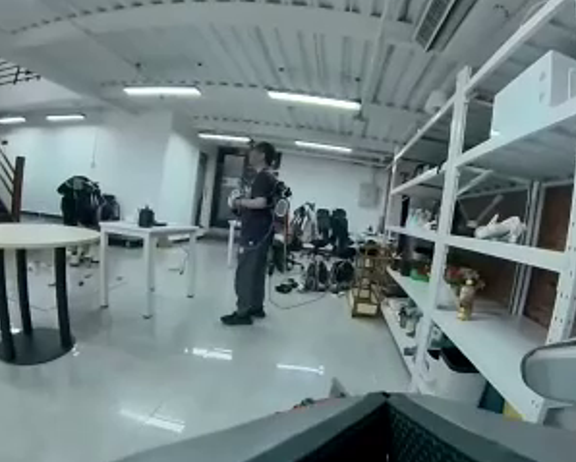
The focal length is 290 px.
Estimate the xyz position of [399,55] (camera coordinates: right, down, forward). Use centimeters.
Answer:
(110.0, -198.4, 282.7)

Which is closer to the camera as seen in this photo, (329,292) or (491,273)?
(491,273)

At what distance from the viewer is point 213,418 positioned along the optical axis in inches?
53.27

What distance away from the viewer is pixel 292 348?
2.199 metres

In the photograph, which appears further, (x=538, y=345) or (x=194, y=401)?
(x=194, y=401)

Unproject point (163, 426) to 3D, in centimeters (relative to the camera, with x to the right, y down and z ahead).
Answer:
(-64.9, 89.5, 126.2)

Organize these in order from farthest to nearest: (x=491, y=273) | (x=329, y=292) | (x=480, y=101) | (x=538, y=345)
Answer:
(x=329, y=292) > (x=491, y=273) > (x=480, y=101) > (x=538, y=345)

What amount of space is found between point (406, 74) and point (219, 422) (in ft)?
12.626

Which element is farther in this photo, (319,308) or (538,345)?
(319,308)

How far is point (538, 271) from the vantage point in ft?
4.104

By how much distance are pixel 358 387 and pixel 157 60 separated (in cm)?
462.2

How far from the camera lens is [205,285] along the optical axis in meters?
3.812

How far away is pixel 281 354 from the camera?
82.28 inches

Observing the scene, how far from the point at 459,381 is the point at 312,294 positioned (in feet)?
9.283

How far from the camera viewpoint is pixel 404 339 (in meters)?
1.994

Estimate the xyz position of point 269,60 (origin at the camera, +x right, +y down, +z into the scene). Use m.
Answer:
(-0.332, -2.189, 3.658)

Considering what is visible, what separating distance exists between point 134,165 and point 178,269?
2723mm

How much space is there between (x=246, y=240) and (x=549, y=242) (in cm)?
236.7

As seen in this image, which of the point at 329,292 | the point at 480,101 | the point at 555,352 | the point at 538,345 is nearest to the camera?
the point at 555,352

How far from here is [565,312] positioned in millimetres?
458

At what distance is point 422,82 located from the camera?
324.4 cm

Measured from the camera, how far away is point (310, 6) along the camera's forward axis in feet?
7.743

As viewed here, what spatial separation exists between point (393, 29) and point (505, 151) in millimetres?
1968
